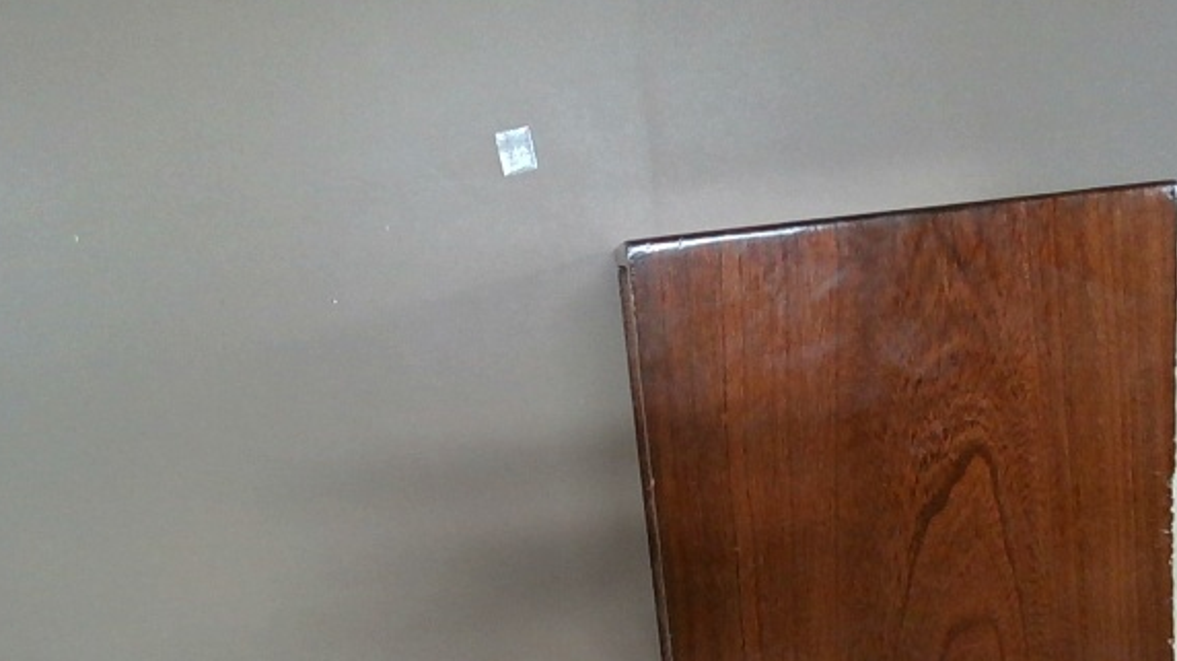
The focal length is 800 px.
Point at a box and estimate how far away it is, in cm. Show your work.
Pixel: (912, 522)
Edges: (653, 569), (1172, 510)
Apparent size = √((1172 − 653)² + (569 − 510)²) = 522 px
Real size ≈ 25.7 cm
Distance = focal length × real size / apparent size = 800 × 25.7 / 522 = 39.4 cm
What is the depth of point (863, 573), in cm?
39.0
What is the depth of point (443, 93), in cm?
53.8
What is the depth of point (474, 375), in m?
0.57
